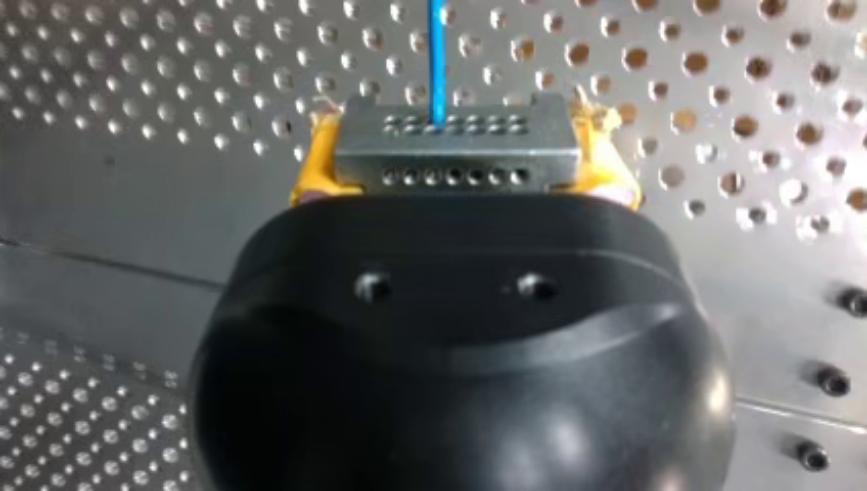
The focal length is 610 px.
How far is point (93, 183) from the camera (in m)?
0.304
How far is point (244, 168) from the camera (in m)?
0.276
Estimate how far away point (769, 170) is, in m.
0.212
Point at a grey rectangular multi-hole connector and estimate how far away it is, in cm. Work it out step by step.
Position in the image: (502, 148)
Opposite edges: (338, 145), (577, 143)
Size in pixels = √((577 - 338)² + (145 - 143)²) = 239 px
True size ≈ 4.7 cm
Depth = focal length × true size / size in pixels = 610 × 4.7 / 239 = 12.0 cm
